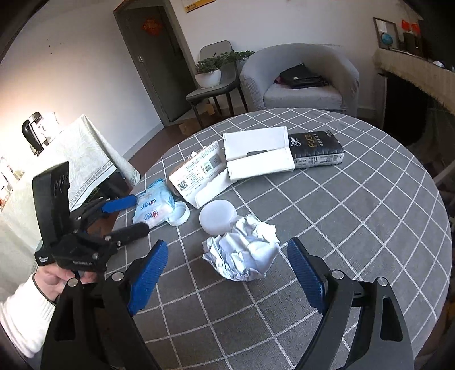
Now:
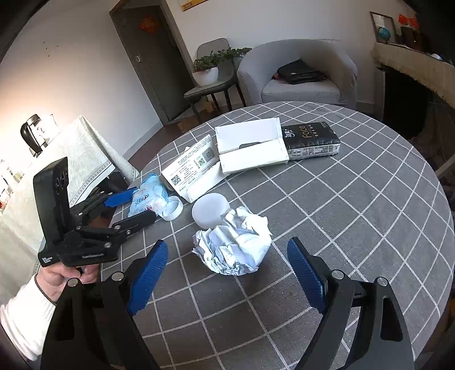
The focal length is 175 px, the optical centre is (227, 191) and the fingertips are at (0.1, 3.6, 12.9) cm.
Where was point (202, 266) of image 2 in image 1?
[212, 272]
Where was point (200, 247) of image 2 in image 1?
[211, 254]
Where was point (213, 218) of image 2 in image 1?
[221, 225]
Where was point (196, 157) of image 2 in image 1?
[204, 163]
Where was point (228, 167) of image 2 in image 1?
[235, 174]
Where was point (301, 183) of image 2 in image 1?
[306, 191]
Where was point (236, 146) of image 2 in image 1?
[243, 153]
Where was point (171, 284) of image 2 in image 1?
[178, 289]
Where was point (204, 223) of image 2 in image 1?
[212, 229]
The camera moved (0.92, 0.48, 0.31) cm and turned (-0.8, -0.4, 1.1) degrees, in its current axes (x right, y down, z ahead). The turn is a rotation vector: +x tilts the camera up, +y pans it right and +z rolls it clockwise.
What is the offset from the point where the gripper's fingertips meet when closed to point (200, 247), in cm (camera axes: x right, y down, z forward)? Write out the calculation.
Same point in image 1: (211, 254)
Lens distortion: too large to triangulate
Estimated depth ≈ 12.1 cm
Right of the camera = (x − centre x) × depth ÷ focal length = (200 − 227) × 12.1 ÷ 175 = -1.9 cm
Down from the camera = (y − centre y) × depth ÷ focal length = (247 − 191) × 12.1 ÷ 175 = 3.9 cm
Offset = (right, down, depth) − fingertips = (-1.9, 3.9, 12.1) − (0.1, 3.6, 12.9) = (-2.0, 0.3, -0.8) cm
Would closing now pinch that exact spot? maybe
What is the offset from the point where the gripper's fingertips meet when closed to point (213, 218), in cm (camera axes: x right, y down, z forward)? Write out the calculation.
Same point in image 1: (221, 225)
Lens distortion: small
Without the rotation = (221, 225) rotated by (0.8, 0.4, -1.1) degrees = (223, 223)
Parallax in x = 223 − 213 = 10 px
Pixels from centre = 223 − 227 = -4 px
Depth = (focal length × move right − pixels from centre × move ahead) ÷ parallax = (175 × 0.92 − (-4) × 0.31) ÷ 10 = (161 − (-1.24)) ÷ 10 = 162.24 ÷ 10 = 16.2 cm
Right of the camera = (x − centre x) × depth ÷ focal length = (213 − 227) × 16.2 ÷ 175 = -1.3 cm
Down from the camera = (y − centre y) × depth ÷ focal length = (218 − 191) × 16.2 ÷ 175 = 2.5 cm
Offset = (right, down, depth) − fingertips = (-1.3, 2.5, 16.2) − (0.1, 3.6, 12.9) = (-1.4, -1.1, 3.3) cm
Would closing now pinch that exact spot? no
